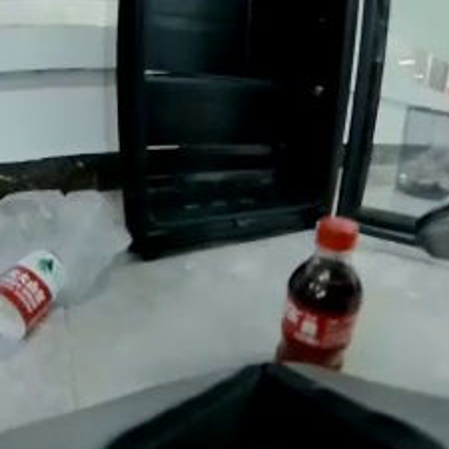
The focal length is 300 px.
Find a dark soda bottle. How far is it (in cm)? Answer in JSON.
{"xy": [326, 290], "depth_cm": 20.4}
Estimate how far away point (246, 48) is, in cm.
66.4
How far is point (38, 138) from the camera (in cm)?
57.6
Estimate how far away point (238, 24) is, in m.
0.630
